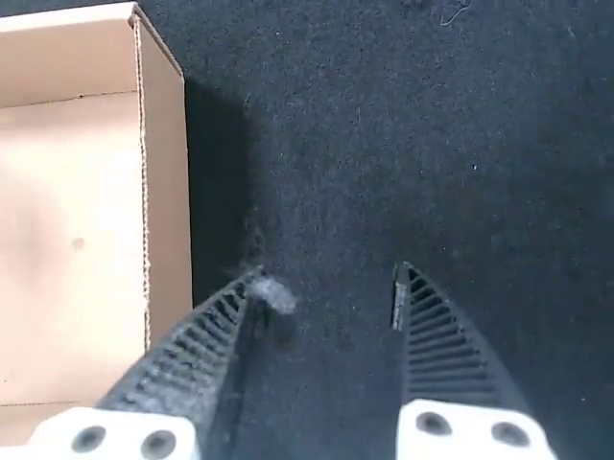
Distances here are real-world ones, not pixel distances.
Straight-line distance, point (313,242) to point (23,239): 14 cm.
In the comparison between point (23,239) and point (171,433), the closer to the camera is point (171,433).
Point (455,415) has a depth from the camera of 8 cm.
The straight-line distance between point (359,436) and point (391,353) is 4 cm.
The z-distance from the camera to point (391,353) is 19 cm.
Point (359,436) lies at roughly 18 cm from the camera.
